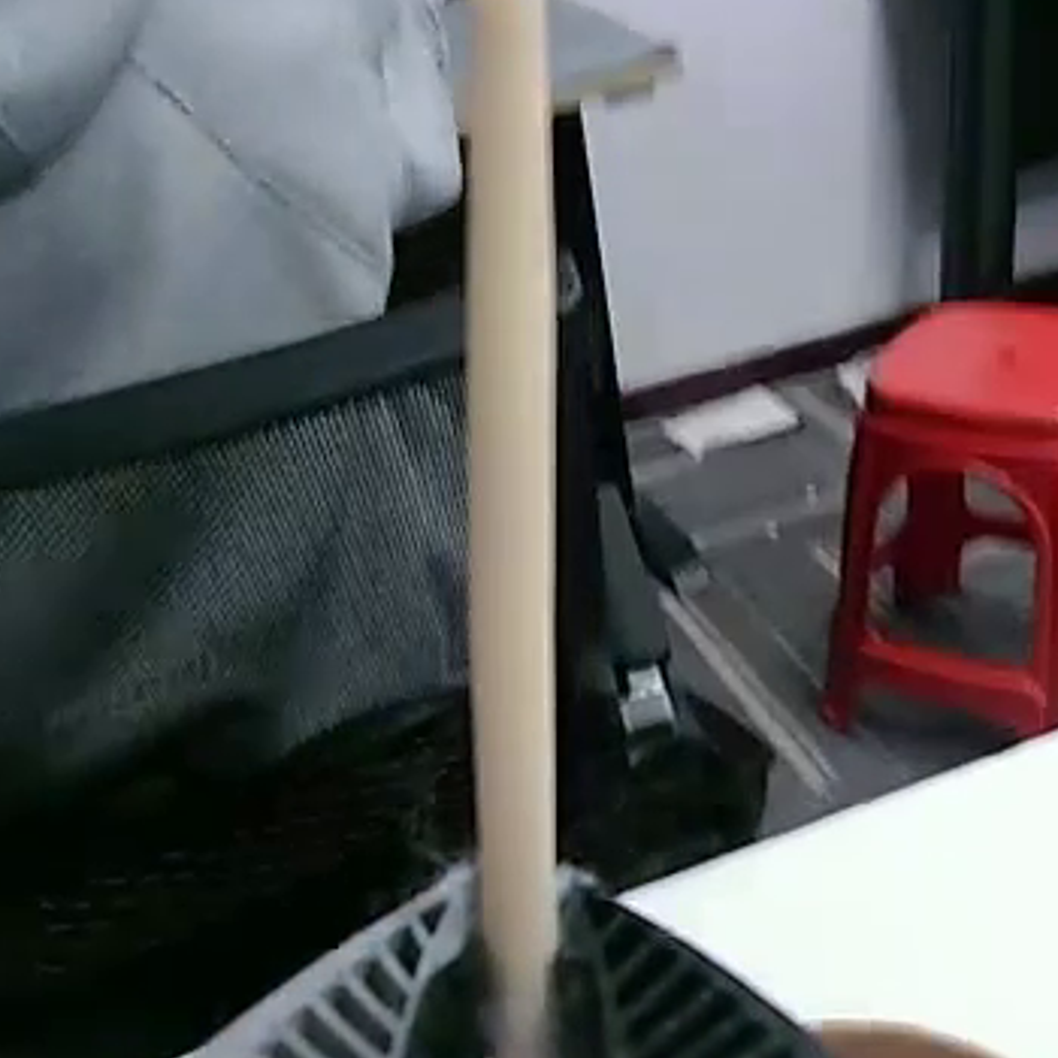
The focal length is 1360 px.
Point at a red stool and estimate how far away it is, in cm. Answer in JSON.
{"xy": [1026, 400], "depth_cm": 136.4}
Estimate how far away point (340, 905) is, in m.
0.771
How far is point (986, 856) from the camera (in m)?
0.485
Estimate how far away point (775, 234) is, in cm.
219.2
